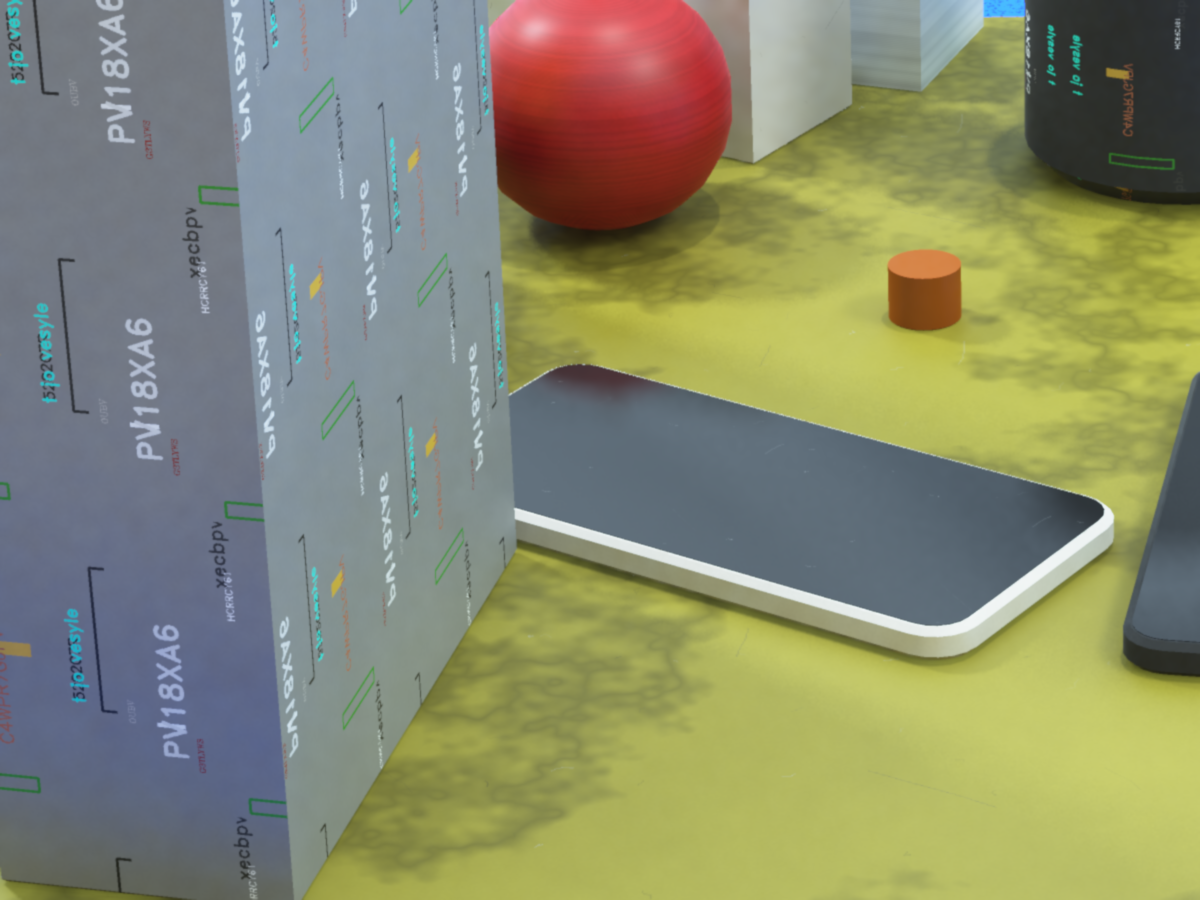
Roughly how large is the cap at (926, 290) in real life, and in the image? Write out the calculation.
Physical size ≈ 1.8 cm
Edge pixels: (888, 290), (960, 290)
Apparent size = 960 - 888 = 72 px
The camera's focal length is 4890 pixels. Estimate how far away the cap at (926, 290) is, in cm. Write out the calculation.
Distance = focal length * physical size / apparent size = 4890 * 1.8 / 72 = 122.2 cm
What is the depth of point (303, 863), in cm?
97.3
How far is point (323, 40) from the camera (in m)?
0.94
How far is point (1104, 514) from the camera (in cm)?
109.7
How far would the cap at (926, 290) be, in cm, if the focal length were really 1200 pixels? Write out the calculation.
Distance = focal length * physical size / apparent size = 1200 * 1.8 / 72 = 30.0 cm
